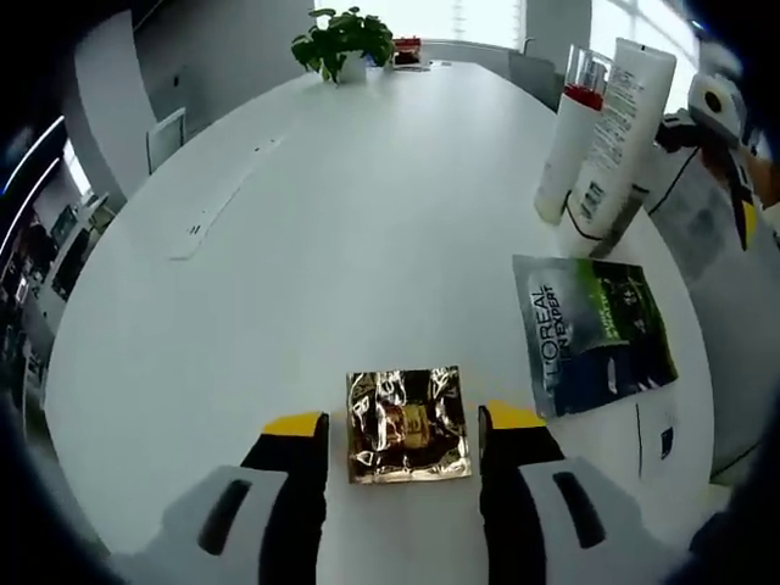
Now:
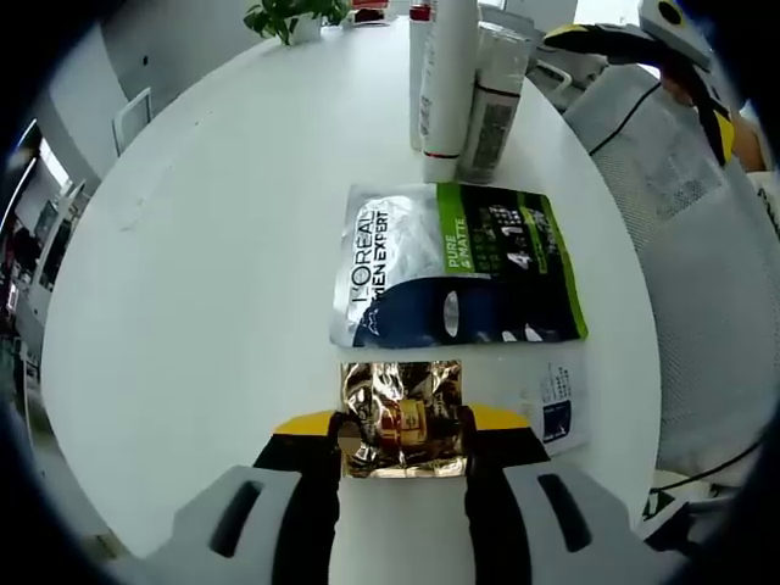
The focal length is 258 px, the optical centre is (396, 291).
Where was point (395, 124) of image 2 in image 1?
[515, 189]
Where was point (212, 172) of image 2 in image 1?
[313, 211]
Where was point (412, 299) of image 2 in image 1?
[588, 367]
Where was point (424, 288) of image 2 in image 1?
[593, 356]
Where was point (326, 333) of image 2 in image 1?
hidden
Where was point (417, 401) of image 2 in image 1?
moved
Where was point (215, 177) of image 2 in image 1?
[320, 218]
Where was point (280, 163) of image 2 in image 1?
[414, 217]
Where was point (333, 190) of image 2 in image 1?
[492, 258]
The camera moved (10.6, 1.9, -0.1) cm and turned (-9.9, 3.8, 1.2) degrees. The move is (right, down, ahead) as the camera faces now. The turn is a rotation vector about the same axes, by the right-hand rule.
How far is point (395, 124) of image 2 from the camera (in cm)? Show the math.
Same point in image 1: (515, 189)
Lens distortion: too large to triangulate
Depth ≈ 21.7 cm
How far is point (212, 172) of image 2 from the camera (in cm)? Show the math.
Same point in image 1: (313, 211)
Lens distortion: too large to triangulate
Depth ≈ 20.6 cm
